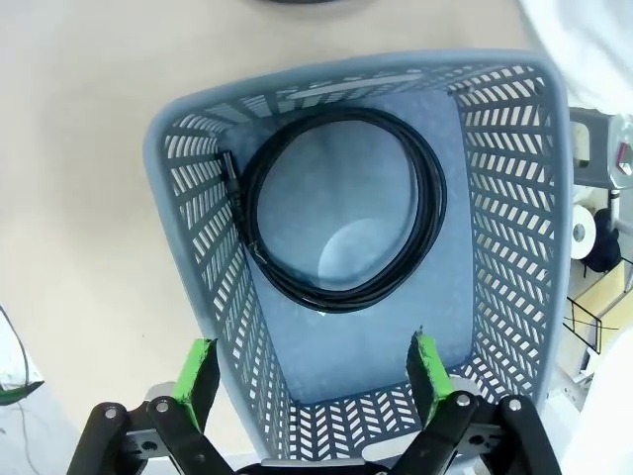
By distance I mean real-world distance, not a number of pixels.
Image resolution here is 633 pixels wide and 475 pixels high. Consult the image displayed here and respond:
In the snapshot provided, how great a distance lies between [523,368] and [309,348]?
0.198 metres

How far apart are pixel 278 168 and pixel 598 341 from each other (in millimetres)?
2025

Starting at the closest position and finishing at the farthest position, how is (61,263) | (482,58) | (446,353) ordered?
(482,58), (61,263), (446,353)

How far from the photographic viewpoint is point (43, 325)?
0.301 metres

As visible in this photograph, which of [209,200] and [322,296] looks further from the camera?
[322,296]

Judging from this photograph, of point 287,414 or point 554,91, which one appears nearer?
point 554,91

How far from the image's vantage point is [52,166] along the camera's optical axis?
254mm

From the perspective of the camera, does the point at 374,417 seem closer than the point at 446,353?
Yes

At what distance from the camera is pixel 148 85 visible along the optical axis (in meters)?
0.245

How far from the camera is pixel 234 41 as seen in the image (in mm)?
242

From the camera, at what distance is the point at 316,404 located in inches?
13.89

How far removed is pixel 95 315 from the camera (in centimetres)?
30.3

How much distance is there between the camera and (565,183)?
173mm

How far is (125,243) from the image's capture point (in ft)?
0.933

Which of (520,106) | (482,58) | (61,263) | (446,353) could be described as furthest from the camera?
(446,353)

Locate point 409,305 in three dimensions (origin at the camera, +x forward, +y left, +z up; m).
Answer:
(0.328, -0.088, -0.056)

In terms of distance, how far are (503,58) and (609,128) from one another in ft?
3.380

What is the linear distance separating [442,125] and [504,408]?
248 millimetres

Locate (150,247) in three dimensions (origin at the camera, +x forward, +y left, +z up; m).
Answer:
(0.288, 0.144, -0.002)

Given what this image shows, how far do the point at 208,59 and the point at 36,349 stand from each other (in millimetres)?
365

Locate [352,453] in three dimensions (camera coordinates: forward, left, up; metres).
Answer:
(0.284, -0.032, -0.187)

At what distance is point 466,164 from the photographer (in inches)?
11.36

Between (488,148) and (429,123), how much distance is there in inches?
2.14
